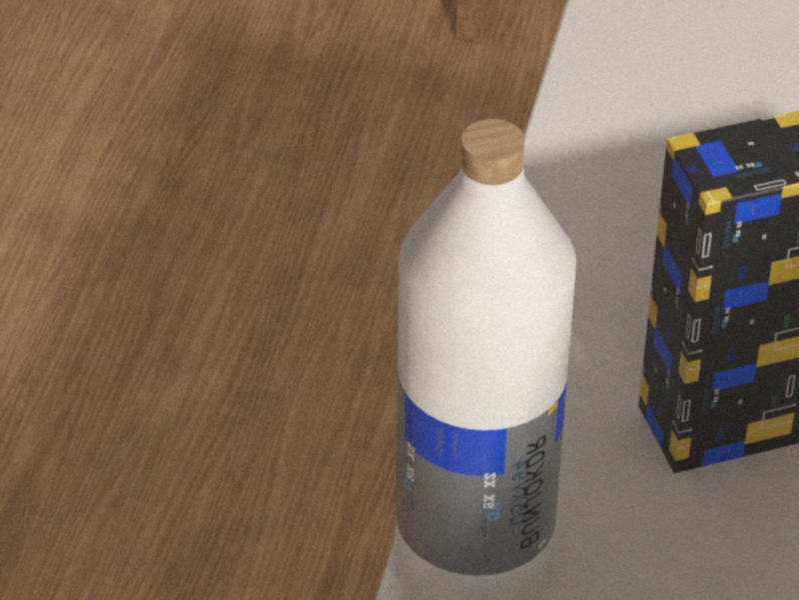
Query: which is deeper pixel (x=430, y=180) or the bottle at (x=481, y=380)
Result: pixel (x=430, y=180)
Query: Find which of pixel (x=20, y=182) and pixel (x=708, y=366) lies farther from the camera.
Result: pixel (x=20, y=182)
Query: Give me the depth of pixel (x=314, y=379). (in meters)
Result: 2.89 meters
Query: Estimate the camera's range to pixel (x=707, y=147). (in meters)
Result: 1.44 meters
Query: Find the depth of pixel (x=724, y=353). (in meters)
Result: 1.49 meters
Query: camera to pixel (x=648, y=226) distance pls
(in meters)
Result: 1.70 meters
